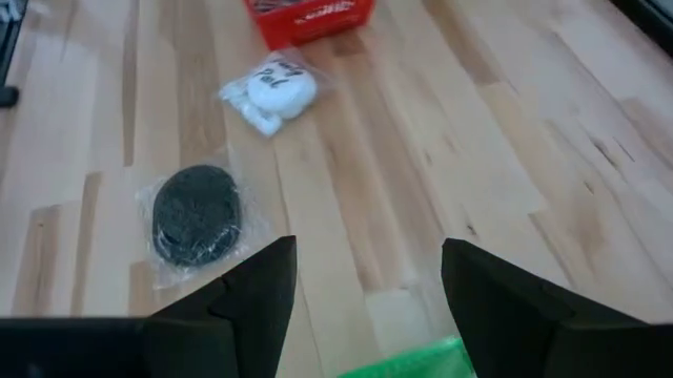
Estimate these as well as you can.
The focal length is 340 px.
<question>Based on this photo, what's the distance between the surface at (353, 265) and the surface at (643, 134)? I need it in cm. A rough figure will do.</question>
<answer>Roughly 31 cm.</answer>
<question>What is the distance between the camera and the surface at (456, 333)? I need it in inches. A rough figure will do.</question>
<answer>Roughly 10 in.</answer>
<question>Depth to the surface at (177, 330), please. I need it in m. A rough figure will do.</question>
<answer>Roughly 0.04 m.</answer>
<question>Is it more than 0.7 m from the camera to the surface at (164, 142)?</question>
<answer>Nope.</answer>
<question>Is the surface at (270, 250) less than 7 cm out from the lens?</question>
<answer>Nope.</answer>
